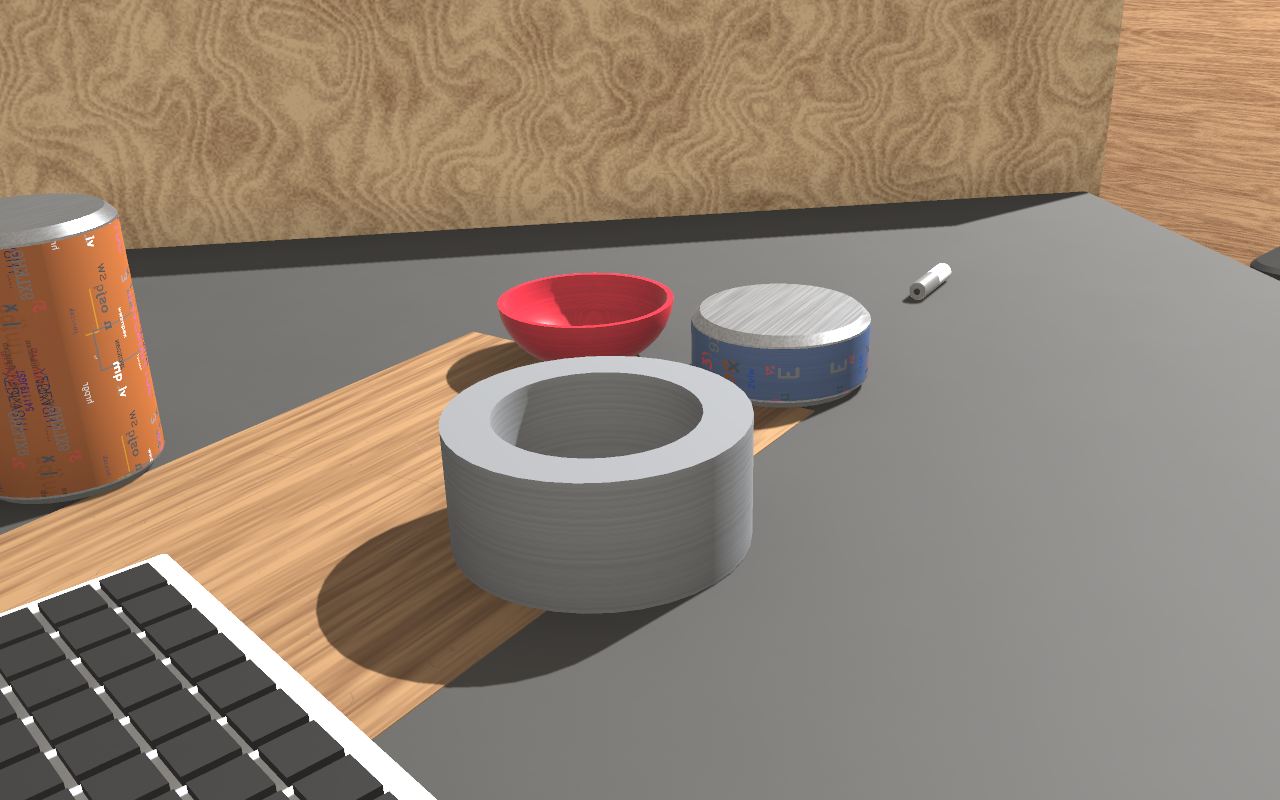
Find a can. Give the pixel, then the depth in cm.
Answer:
(783,342), 52.2 cm

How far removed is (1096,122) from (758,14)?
0.276 m

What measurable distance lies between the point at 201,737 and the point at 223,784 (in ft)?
0.071

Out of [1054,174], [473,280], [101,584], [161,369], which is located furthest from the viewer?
[1054,174]

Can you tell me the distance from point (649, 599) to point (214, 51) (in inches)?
22.55

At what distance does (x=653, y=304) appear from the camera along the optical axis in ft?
2.014

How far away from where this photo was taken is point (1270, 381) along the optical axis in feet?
1.809

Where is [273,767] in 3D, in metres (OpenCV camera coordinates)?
(-0.093, 0.093, 0.297)

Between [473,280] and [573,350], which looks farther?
[473,280]

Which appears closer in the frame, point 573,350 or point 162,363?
point 573,350

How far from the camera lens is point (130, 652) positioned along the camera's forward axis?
0.343 m

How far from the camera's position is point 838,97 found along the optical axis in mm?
852

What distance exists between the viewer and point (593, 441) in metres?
0.465

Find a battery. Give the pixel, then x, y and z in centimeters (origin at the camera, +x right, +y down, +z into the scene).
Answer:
(929,281), at (16.7, -6.8, 67.7)

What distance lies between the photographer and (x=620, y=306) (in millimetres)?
629

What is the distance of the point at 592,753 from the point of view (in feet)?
1.061

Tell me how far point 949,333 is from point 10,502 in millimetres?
450

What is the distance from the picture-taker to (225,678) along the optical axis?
330 millimetres

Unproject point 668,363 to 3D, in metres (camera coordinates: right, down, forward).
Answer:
(0.011, -0.014, 0.460)
